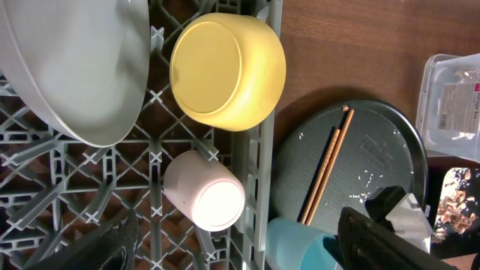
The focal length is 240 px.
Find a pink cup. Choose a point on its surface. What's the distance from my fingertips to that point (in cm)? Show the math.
Where the fingertips would meet: pixel (238, 221), depth ≈ 9.5 cm
Pink cup: pixel (204, 202), depth ≈ 22.3 cm
Forward = object depth - fingertip depth = 22.3 - 9.5 = 12.8 cm
Right of the fingertips ≈ -3.2 cm
Down from the fingertips ≈ 2.7 cm
Distance = √(forward² + right² + down²) = √(12.8² + (-3.2)² + 2.7²) = 13.5 cm
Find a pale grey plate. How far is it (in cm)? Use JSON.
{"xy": [67, 67], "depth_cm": 16.0}
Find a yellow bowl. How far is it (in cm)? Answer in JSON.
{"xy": [224, 71], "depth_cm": 20.6}
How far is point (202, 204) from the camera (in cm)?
22.3
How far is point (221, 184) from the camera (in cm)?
22.8
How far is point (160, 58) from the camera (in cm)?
28.3
